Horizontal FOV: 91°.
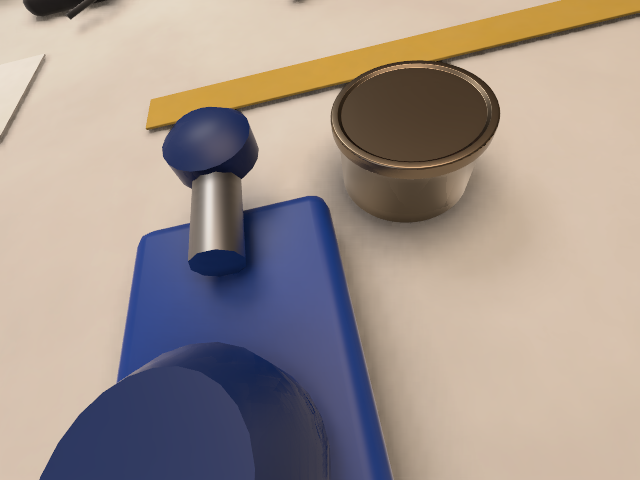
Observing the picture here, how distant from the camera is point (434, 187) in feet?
0.65

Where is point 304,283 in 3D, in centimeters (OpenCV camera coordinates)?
(-0.8, 2.3, 17.0)

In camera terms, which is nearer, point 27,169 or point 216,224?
point 216,224

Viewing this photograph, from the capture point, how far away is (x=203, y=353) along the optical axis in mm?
107

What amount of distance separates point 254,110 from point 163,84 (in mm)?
138

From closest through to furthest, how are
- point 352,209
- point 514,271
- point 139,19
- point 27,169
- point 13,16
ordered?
point 514,271 < point 352,209 < point 27,169 < point 139,19 < point 13,16

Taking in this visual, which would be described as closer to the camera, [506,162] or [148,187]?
[506,162]

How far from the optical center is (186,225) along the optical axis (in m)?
0.20

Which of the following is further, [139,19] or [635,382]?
[139,19]

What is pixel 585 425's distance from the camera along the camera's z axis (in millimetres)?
158

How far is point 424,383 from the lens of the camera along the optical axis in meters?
0.18

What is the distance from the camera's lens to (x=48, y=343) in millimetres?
222

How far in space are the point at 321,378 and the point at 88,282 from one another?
208 millimetres

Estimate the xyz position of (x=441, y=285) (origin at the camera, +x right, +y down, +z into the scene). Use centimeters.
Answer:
(7.9, 2.9, 20.4)

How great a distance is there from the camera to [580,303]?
187 millimetres

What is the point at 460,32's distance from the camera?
0.33 m

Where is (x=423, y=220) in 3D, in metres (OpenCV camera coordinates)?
(0.075, -0.014, 0.228)

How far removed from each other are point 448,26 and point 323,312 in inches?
14.30

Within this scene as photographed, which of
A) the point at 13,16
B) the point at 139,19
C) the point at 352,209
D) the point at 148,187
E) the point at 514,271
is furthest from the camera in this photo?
the point at 13,16

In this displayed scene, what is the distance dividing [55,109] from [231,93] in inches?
8.99

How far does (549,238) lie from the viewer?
0.21 meters

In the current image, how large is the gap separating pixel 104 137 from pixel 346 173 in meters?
0.28

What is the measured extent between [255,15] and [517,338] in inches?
19.01
